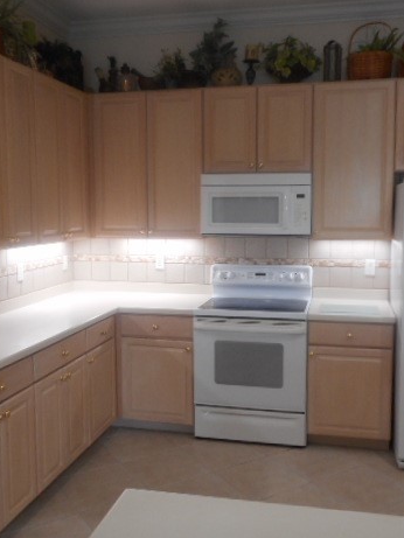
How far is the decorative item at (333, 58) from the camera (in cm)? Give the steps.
Endpoints: (332, 39), (332, 81)
Physical size ≈ 29.1 cm
Apparent size = 81 - 39 = 42 px
Focal length ≈ 540 px
Distance = focal length * physical size / apparent size = 540 * 29.1 / 42 = 374.1 cm
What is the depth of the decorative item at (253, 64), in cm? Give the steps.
Endpoints: (253, 43), (249, 85)
Physical size ≈ 30.1 cm
Apparent size = sqrt((253 - 249)^2 + (85 - 43)^2) = 42 px
Distance = focal length * physical size / apparent size = 540 * 30.1 / 42 = 387.0 cm
